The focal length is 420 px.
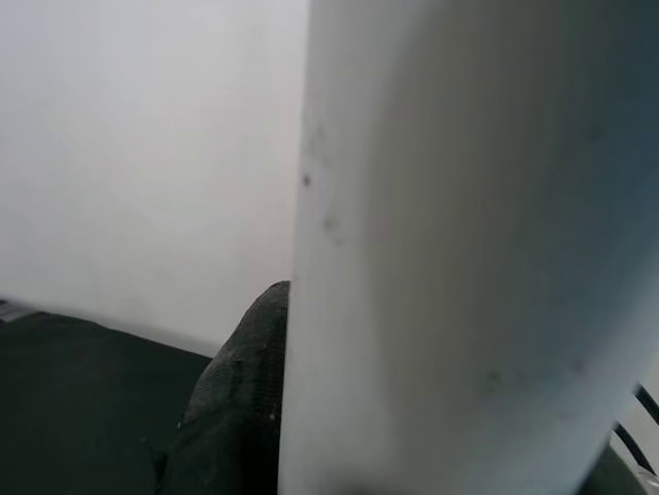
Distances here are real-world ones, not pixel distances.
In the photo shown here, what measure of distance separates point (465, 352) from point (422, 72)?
0.07 m

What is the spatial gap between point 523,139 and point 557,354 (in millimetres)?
34

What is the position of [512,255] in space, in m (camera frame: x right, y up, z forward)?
(0.027, -0.001, 0.064)

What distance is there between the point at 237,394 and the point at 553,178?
0.06m

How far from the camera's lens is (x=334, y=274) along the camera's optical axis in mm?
80

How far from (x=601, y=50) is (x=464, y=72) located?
19mm

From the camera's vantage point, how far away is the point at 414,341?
0.07m

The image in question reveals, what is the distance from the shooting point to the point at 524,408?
0.07 meters

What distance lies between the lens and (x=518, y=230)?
0.06m

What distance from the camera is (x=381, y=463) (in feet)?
0.22

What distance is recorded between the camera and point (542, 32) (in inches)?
2.40

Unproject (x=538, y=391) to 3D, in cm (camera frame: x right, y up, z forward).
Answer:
(3.2, -2.2, 6.6)

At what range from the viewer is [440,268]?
6.7cm

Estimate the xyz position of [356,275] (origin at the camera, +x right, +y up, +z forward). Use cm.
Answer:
(0.4, -0.5, 7.5)

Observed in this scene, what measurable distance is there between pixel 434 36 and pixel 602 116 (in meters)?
0.05

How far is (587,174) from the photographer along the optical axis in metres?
0.06

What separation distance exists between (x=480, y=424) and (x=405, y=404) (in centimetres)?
1.2

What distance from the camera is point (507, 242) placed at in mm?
64
